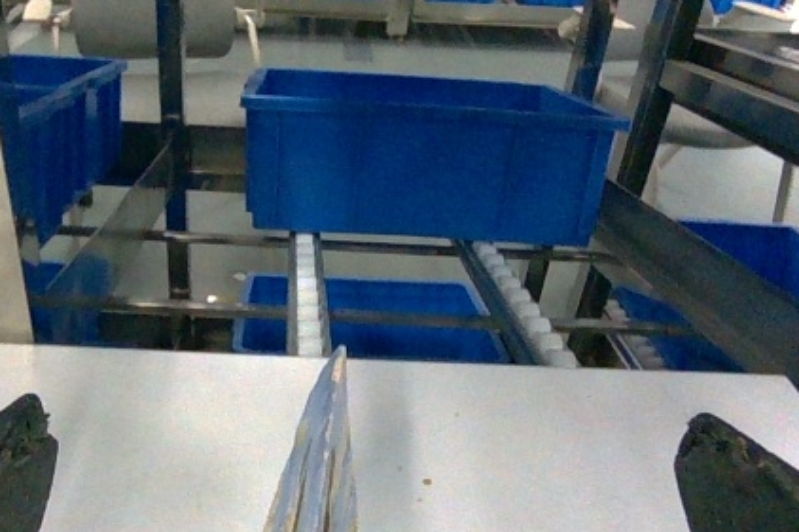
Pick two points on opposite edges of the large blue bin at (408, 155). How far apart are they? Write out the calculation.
True size ≈ 44.7 cm
Edges: (248, 147), (605, 166)
Size in pixels = √((605 - 248)² + (166 - 147)²) = 358 px
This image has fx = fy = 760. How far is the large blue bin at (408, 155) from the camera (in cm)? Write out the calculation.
Distance = focal length × true size / size in pixels = 760 × 44.7 / 358 = 94.9 cm
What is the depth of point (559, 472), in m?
0.46
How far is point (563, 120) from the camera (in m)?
0.92
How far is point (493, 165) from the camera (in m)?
0.94
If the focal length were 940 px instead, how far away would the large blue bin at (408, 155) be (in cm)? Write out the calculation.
Distance = focal length × true size / size in pixels = 940 × 44.7 / 358 = 117.4 cm
